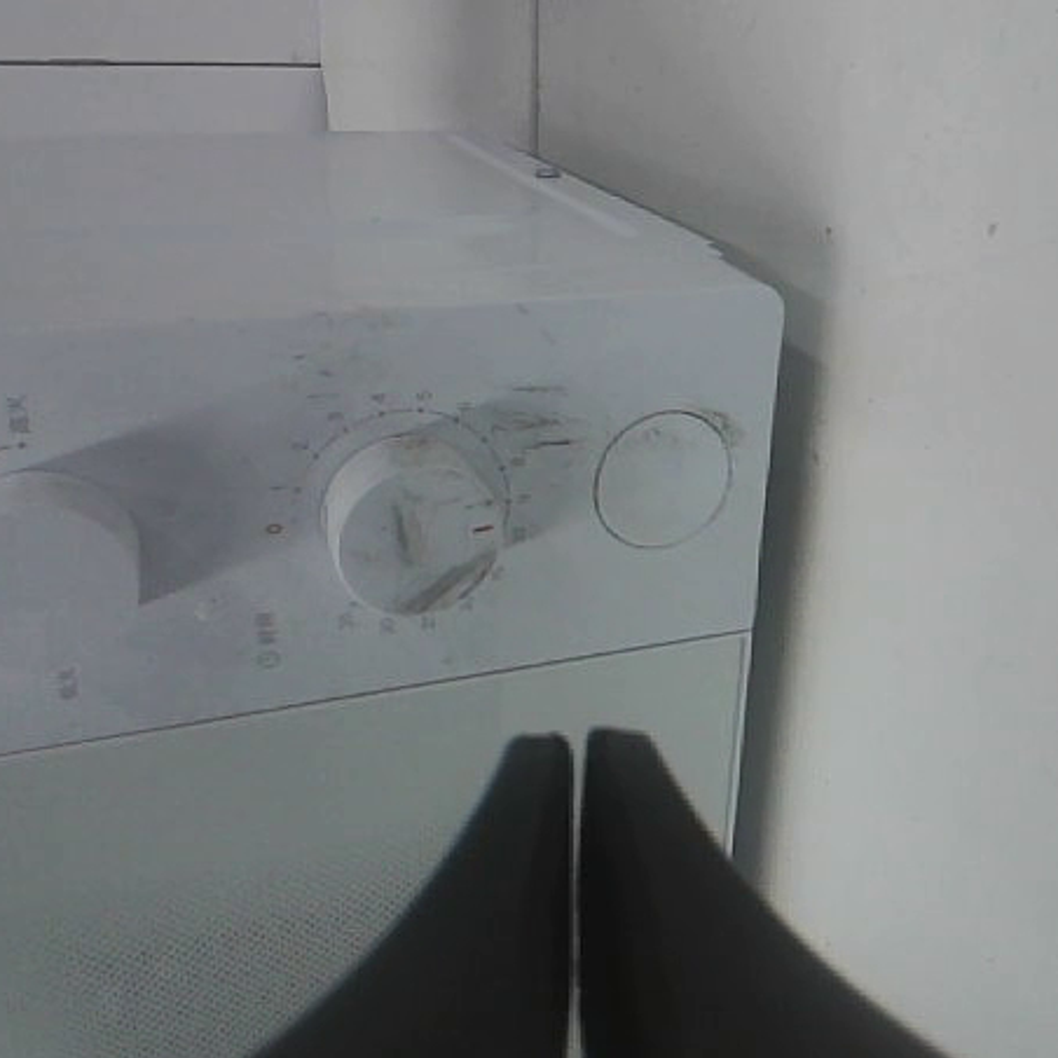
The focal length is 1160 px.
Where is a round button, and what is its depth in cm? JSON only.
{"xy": [661, 481], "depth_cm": 28.0}
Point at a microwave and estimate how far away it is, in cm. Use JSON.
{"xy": [291, 235], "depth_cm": 30.6}
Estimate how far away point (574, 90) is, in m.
0.440
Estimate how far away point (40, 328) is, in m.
0.224
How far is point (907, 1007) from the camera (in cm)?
28.8
